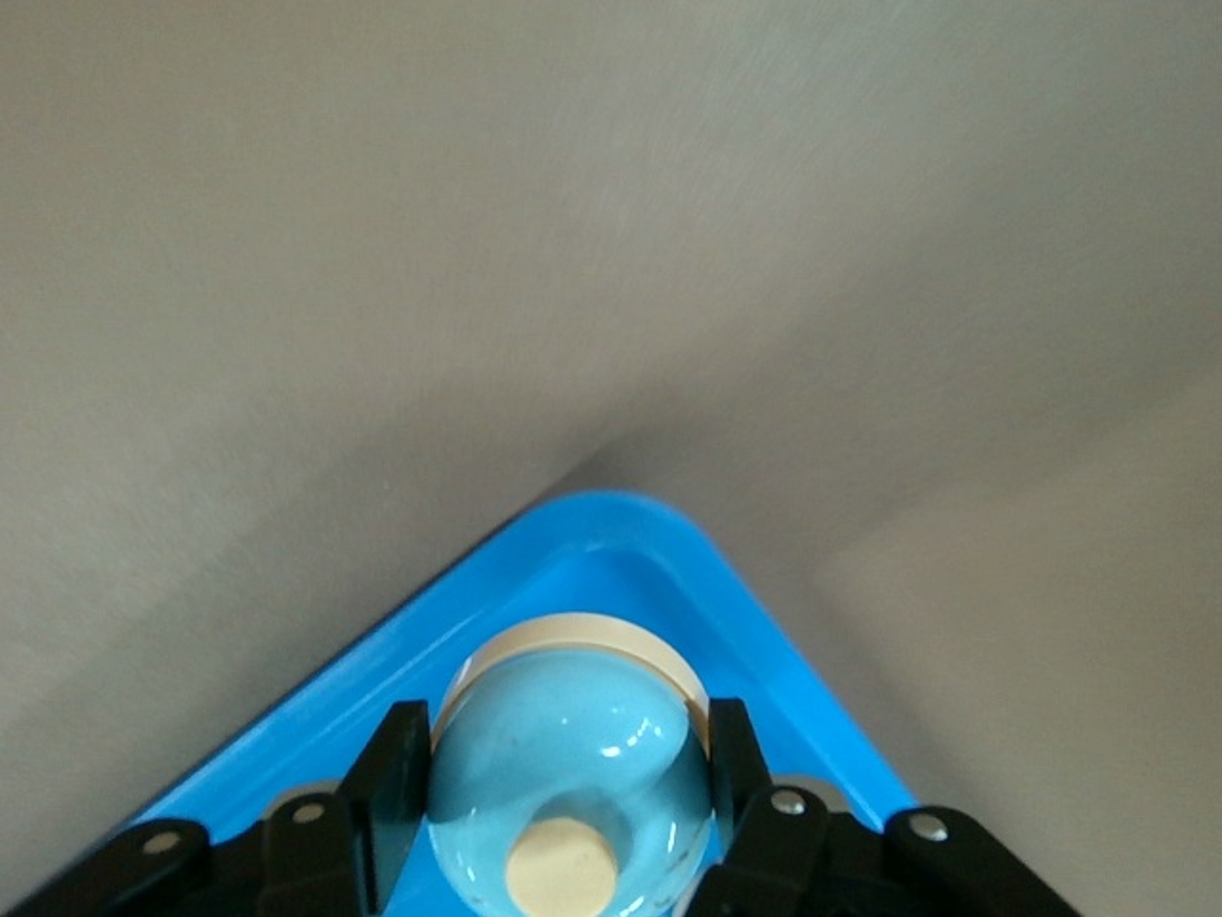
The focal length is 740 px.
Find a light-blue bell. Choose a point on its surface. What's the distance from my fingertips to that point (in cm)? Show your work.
Where the fingertips would meet: at (566, 730), depth ≈ 16.4 cm
Light-blue bell: at (573, 772), depth ≈ 13.3 cm
Forward = object depth − fingertip depth = 13.3 − 16.4 = -3.1 cm
Right of the fingertips ≈ 0.3 cm
Down from the fingertips ≈ -0.4 cm
Straight-line distance = √(forward² + right² + down²) = √((-3.1)² + 0.3² + (-0.4)²) = 3.1 cm
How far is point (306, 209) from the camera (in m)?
0.203
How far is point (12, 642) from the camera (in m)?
0.222
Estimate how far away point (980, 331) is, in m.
0.225
